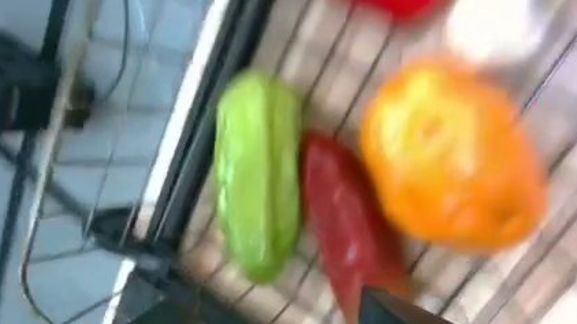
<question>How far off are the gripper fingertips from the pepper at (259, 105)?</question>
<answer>around 143 mm</answer>
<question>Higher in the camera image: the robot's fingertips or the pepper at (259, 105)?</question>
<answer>the pepper at (259, 105)</answer>
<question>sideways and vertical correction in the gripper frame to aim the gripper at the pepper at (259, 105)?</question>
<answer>left: 1 mm / up: 36 mm</answer>
